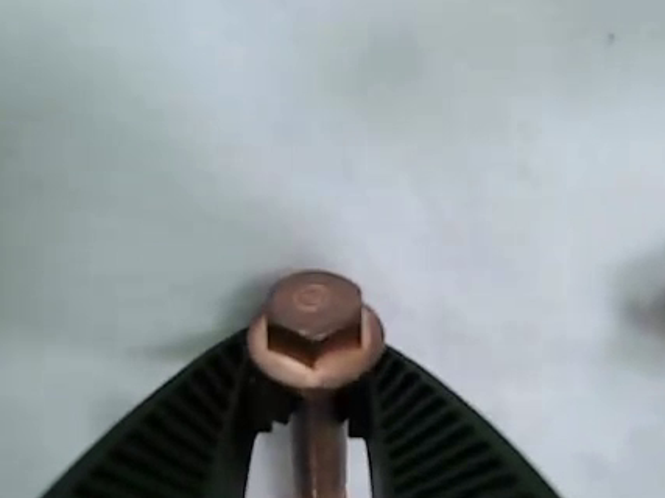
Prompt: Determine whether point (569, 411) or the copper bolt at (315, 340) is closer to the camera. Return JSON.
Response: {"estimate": "copper bolt at (315, 340)"}

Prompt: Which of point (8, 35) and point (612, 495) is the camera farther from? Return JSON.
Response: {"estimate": "point (612, 495)"}

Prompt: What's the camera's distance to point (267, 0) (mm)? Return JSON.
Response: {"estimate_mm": 88}

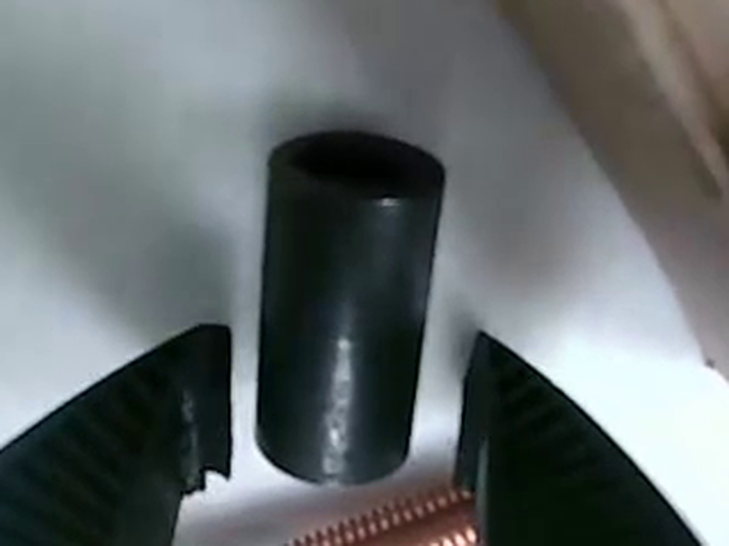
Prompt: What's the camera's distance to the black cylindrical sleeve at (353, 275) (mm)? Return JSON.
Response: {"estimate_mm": 101}

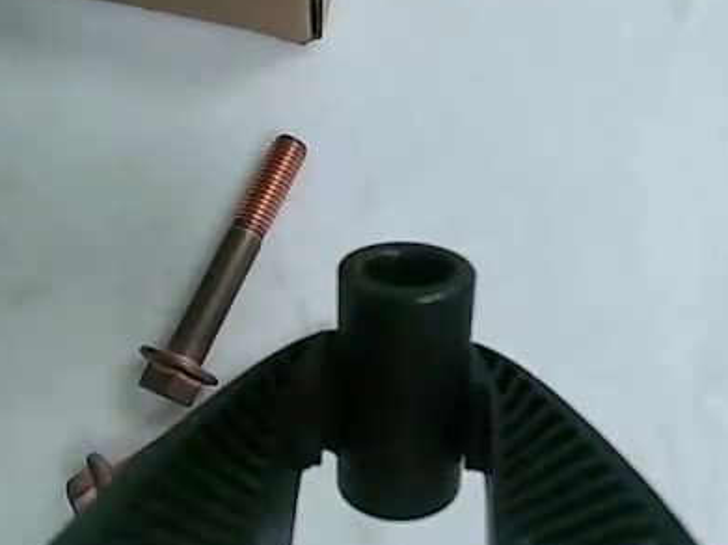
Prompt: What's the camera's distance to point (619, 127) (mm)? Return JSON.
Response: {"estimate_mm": 236}

